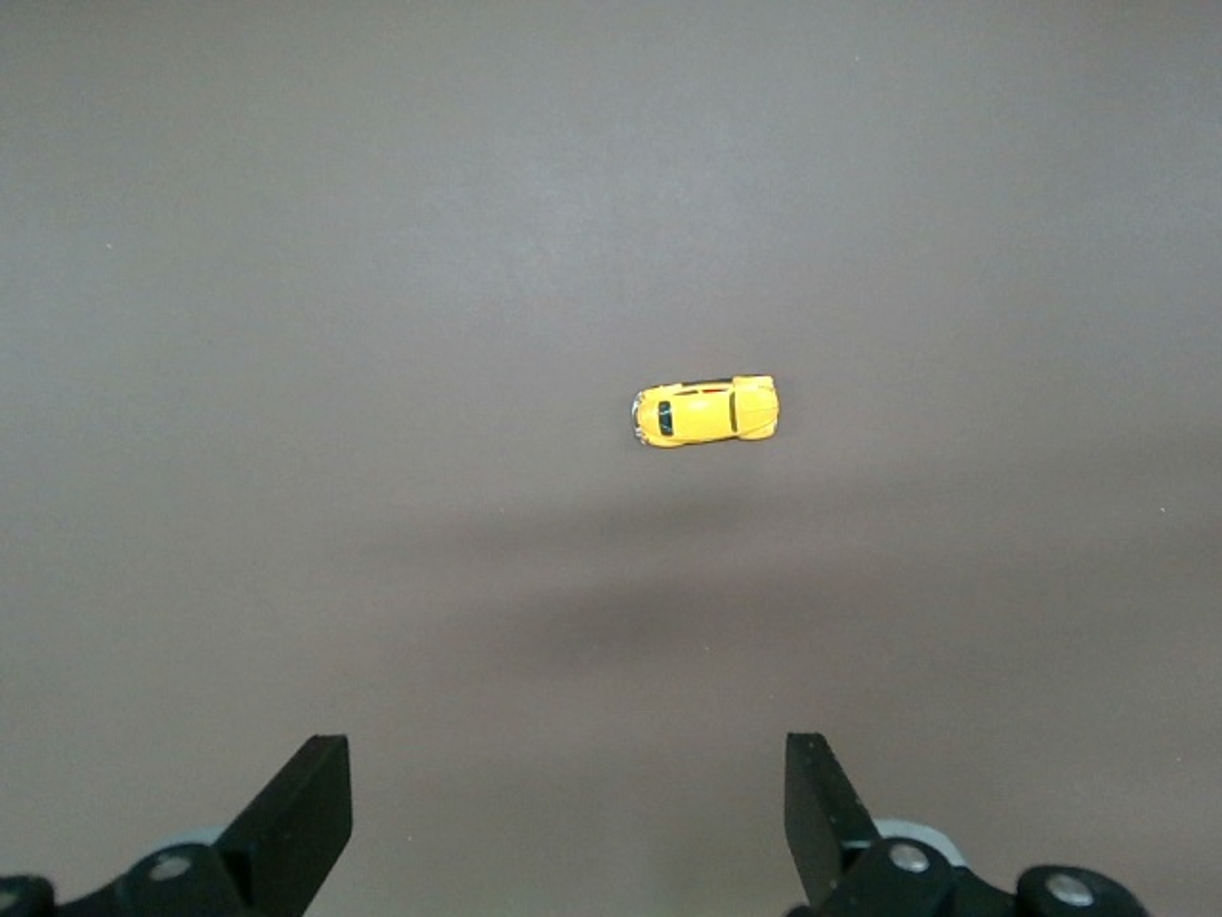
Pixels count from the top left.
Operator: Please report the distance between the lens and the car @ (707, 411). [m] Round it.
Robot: Approximately 0.55 meters
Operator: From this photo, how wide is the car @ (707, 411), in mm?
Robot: Approximately 44 millimeters
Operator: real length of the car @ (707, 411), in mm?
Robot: Approximately 109 millimeters
